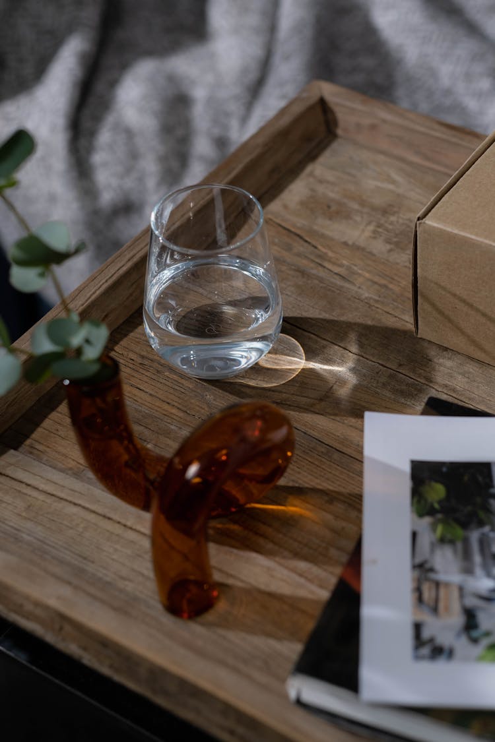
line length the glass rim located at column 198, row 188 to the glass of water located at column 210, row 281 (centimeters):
6
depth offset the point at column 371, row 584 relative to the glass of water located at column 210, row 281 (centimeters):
-13
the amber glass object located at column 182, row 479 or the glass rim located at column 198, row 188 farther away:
glass rim
